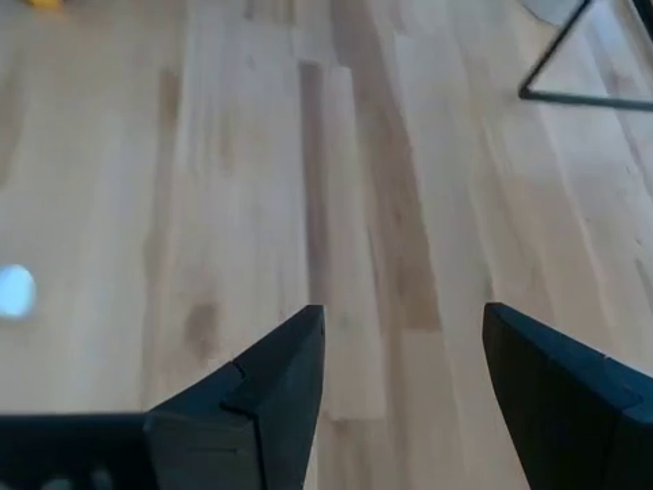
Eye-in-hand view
Is the white cap at (11,297) less than 400mm from where the fingers end? Return JSON.
Answer: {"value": true}
